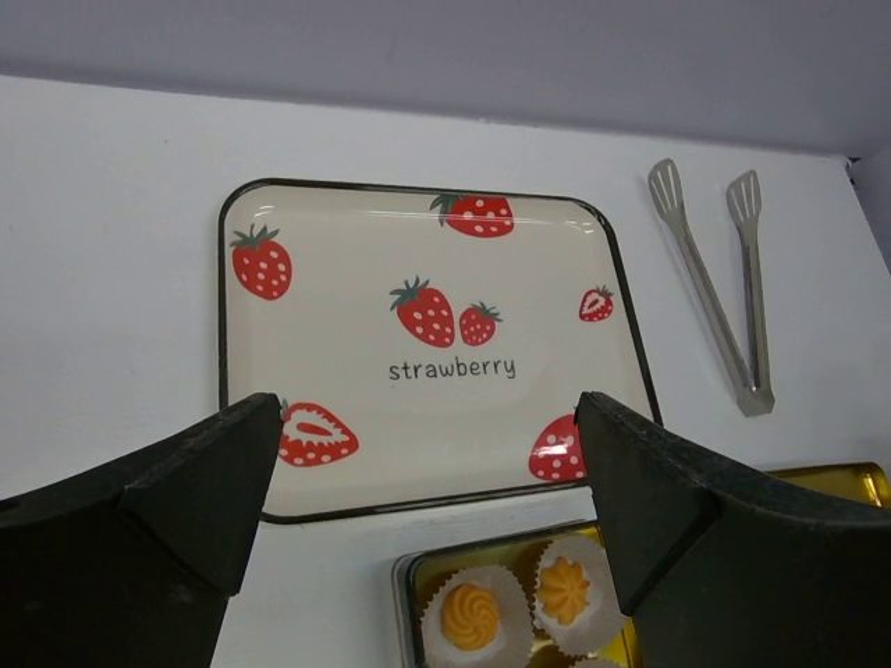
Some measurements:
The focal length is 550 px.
If the robot picked up the white paper cup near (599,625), would it need to carry it left or right to reach the strawberry tray near (428,330)?
Left

I need to know whether the strawberry tray near (428,330) is narrow enough for fingers that open to 7 inches. Is it? (Y/N)
N

From the white paper cup, is the strawberry tray near (428,330) down or up in the frame?
Up

